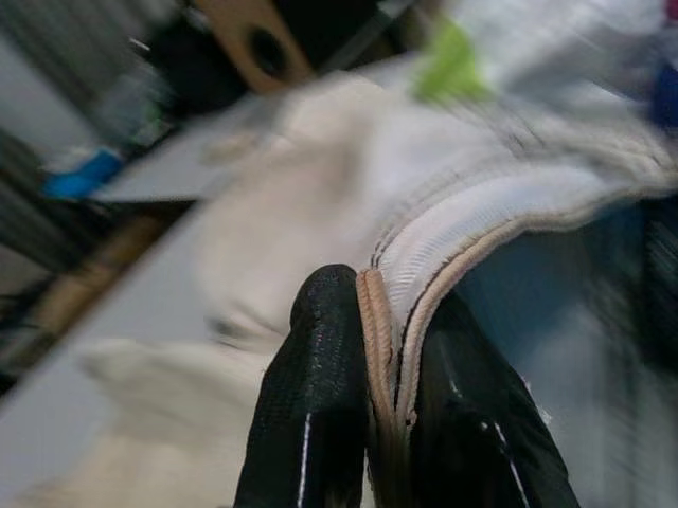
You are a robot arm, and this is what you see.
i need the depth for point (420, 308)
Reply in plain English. The camera is 2.7 inches from point (420, 308).
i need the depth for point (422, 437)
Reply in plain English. The camera is 2.4 inches from point (422, 437).
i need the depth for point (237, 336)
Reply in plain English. The camera is 10.8 inches from point (237, 336).
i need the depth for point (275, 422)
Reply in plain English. The camera is 2.3 inches from point (275, 422).
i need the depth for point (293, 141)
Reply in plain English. The camera is 12.9 inches from point (293, 141).
